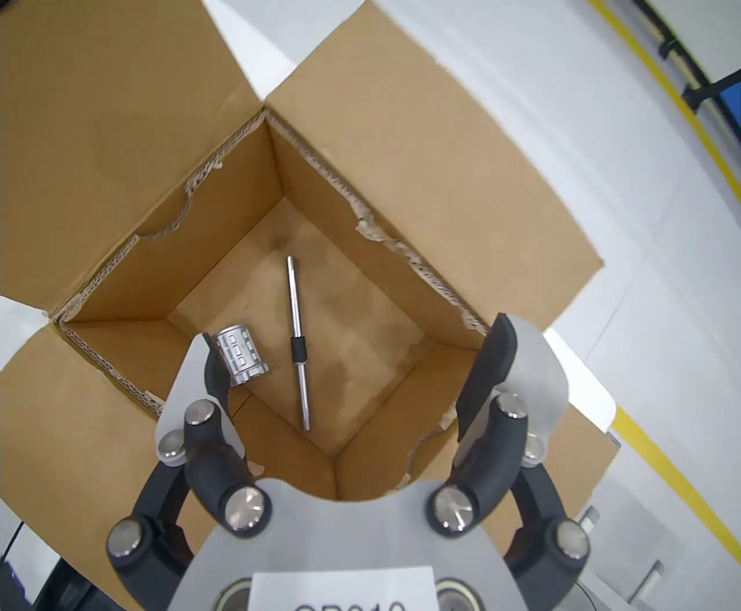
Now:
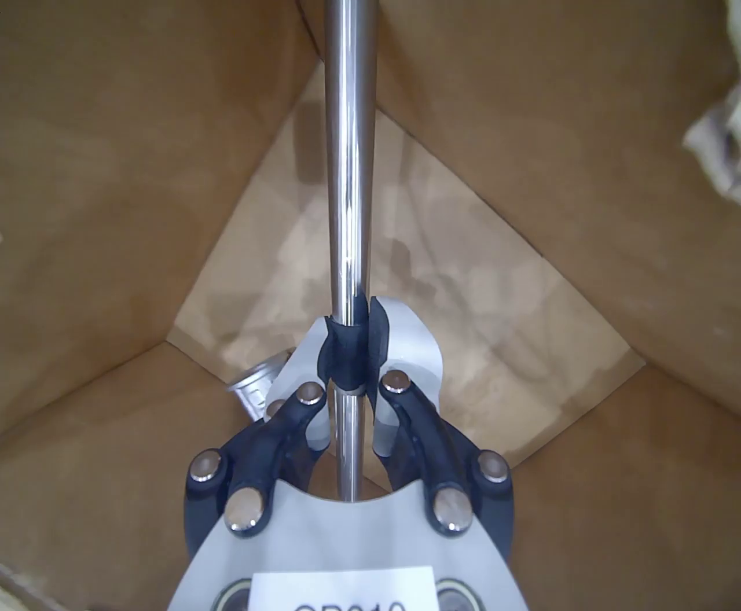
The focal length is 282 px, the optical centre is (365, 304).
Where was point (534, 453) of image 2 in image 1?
[386, 399]
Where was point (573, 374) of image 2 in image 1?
[401, 347]
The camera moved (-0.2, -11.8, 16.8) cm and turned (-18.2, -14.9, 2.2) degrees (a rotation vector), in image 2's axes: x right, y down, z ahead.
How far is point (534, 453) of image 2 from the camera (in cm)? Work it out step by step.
Same point in image 1: (386, 399)
Lens distortion: small
With the camera's turn undone = (386, 399) rotated by (18.2, 14.9, -2.2) degrees = (462, 306)
Disparity in y = 306 − 453 = -147 px
Pixels from centre = 306 − 304 = 2 px
Depth = (focal length × move down − pixels from centre × move ahead) ÷ disparity = (282 × (-11.8) − 2 × 16.8) ÷ (-147) = (-3327.6 − 33.6) ÷ (-147) = -3361.2 ÷ (-147) = 22.9 cm
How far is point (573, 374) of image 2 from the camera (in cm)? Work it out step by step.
Same point in image 1: (401, 347)
Lens distortion: small
With the camera's turn undone = (401, 347) rotated by (18.2, 14.9, -2.2) degrees = (481, 253)
Disparity in y = 253 − 374 = -121 px
Pixels from centre = 253 − 304 = -51 px
Depth = (focal length × move down − pixels from centre × move ahead) ÷ disparity = (282 × (-11.8) − (-51) × 16.8) ÷ (-121) = (-3327.6 − (-856.8)) ÷ (-121) = -2470.8 ÷ (-121) = 20.4 cm
